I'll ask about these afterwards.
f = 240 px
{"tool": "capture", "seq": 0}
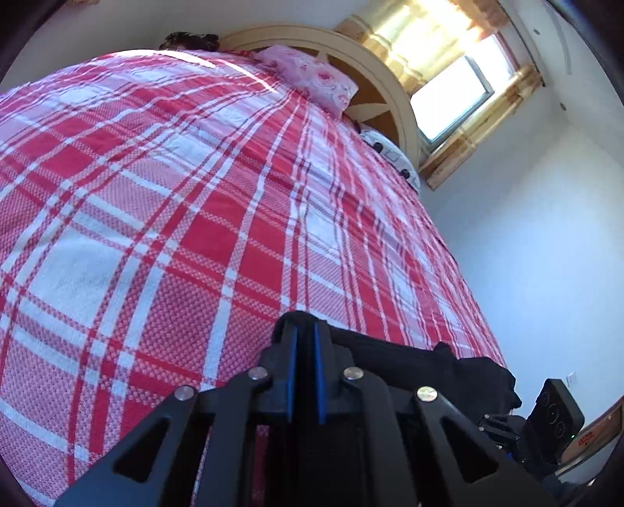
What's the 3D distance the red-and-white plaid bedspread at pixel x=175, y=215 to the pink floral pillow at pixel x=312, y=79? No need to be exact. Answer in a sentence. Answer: The red-and-white plaid bedspread at pixel x=175, y=215 and the pink floral pillow at pixel x=312, y=79 sit about 122 centimetres from each other.
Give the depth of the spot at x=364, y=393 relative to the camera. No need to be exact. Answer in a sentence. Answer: The spot at x=364, y=393 is at a depth of 6 centimetres.
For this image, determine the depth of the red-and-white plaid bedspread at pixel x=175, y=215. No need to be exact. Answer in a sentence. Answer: From the look of it, the red-and-white plaid bedspread at pixel x=175, y=215 is 14 centimetres from the camera.
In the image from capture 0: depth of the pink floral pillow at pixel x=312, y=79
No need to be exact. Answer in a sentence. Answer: The camera is separated from the pink floral pillow at pixel x=312, y=79 by 94 centimetres.
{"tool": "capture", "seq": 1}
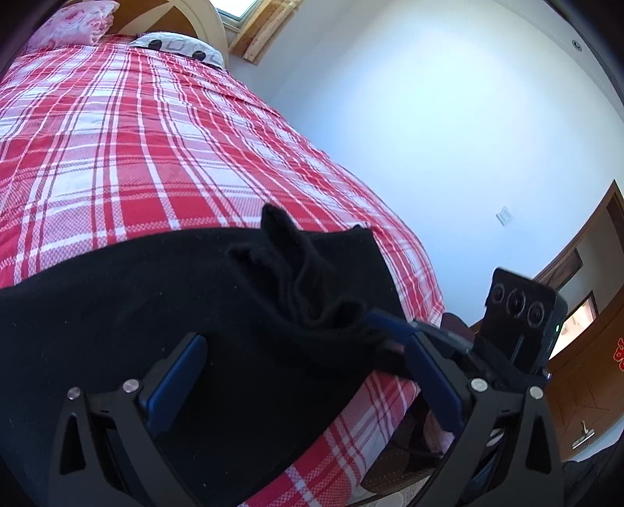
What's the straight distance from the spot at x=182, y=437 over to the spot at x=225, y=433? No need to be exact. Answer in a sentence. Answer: Going straight from the spot at x=182, y=437 to the spot at x=225, y=433 covers 2 centimetres.
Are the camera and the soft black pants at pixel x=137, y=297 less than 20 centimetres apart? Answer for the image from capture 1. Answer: yes
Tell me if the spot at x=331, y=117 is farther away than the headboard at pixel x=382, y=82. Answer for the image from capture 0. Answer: no
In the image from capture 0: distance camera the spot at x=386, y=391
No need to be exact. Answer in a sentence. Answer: Measured from the camera, the spot at x=386, y=391 is 6 centimetres away.
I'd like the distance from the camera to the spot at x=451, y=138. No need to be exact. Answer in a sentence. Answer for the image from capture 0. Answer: The spot at x=451, y=138 is at a depth of 154 centimetres.
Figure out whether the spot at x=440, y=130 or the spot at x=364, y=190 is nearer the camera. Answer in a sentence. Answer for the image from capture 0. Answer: Comparing how far the spot at x=364, y=190 and the spot at x=440, y=130 are from the camera, the nearer is the spot at x=364, y=190.
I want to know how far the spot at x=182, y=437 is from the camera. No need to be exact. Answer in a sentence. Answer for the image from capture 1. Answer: The camera is separated from the spot at x=182, y=437 by 8 centimetres.
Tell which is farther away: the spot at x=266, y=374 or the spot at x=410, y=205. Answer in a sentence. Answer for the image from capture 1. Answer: Measured from the camera, the farther of the spot at x=266, y=374 and the spot at x=410, y=205 is the spot at x=410, y=205.
